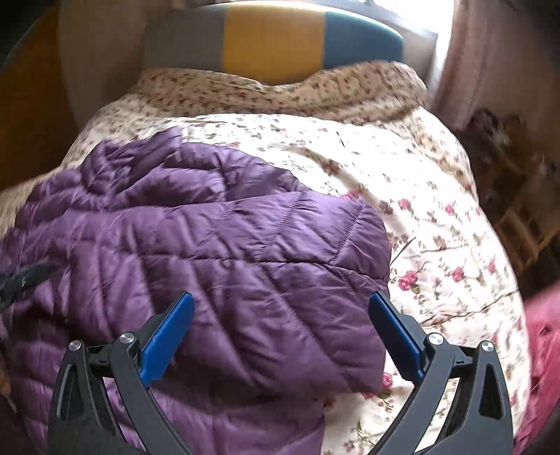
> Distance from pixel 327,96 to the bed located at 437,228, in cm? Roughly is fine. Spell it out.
sixty-nine centimetres
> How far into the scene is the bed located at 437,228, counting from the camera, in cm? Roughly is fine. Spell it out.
twenty-four centimetres
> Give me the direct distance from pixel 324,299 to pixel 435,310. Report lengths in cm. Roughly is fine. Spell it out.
sixteen centimetres
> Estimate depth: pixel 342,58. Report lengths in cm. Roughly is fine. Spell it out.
sixty-one centimetres
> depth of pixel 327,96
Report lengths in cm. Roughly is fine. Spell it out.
sixty-nine centimetres
